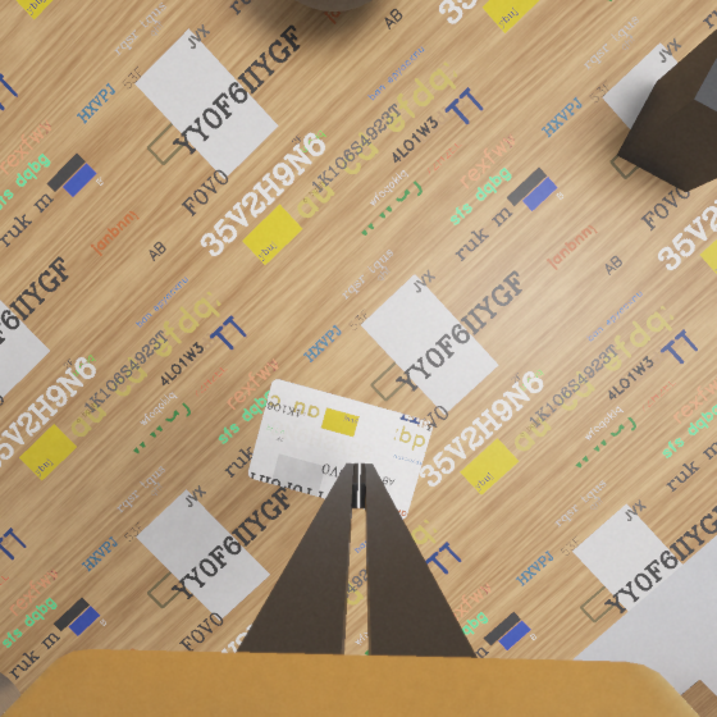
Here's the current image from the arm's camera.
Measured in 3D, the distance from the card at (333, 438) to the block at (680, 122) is 20.4 centimetres.
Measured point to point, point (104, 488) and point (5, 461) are 5.3 centimetres apart.
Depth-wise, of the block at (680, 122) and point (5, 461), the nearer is the block at (680, 122).
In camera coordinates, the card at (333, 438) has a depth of 17.8 centimetres.
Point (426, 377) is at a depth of 17.7 centimetres.
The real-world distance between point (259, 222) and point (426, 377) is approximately 11.6 centimetres.
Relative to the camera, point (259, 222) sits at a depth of 17.3 centimetres.
